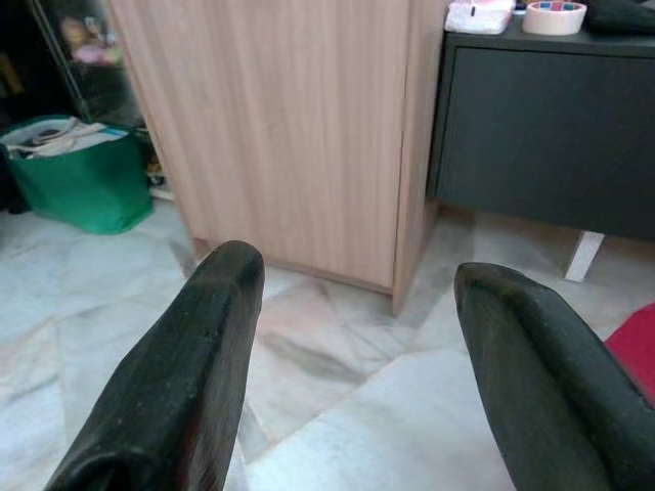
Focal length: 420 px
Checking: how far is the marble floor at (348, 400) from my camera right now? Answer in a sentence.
From where the picture was taken, the marble floor at (348, 400) is about 794 mm away.
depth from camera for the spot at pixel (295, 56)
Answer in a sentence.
The spot at pixel (295, 56) lies at roughly 645 mm from the camera.
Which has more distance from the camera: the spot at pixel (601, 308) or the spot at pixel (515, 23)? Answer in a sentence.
Depth comparison of the spot at pixel (515, 23) and the spot at pixel (601, 308): the farther is the spot at pixel (601, 308).
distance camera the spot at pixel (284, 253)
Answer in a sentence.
Relative to the camera, the spot at pixel (284, 253) sits at a depth of 957 mm.
